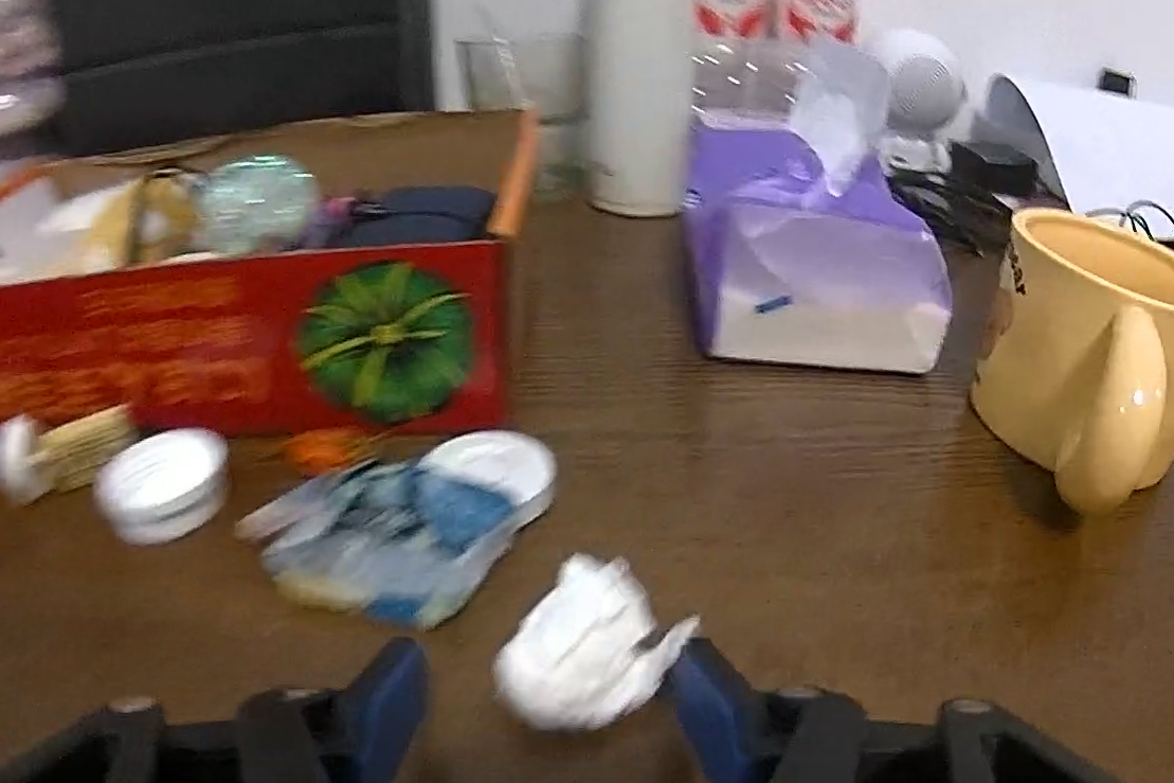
Operator: To close the gap between the worktop located at [815, 511] and the white wad located at [582, 648] by moving only the white wad located at [582, 648], which way should the arm slide it in the image, left or right?
Robot: Right.
Operator: Starting at the worktop located at [815, 511] and applying the offset to the big lid located at [164, 484] twice, on which side of the big lid located at [164, 484] do you land, right or left?
Robot: Left.
Operator: An arm moving in from the image's left side grabs the first object it reaches horizontally. Which is it, the big lid located at [164, 484] or the white wad located at [582, 648]?
Robot: The big lid.
Operator: Placing a thin print of this photo face down on a lightbox and looking down through the paper, which side would the box located at [180, 352] appear on: right or left?
Robot: Right.
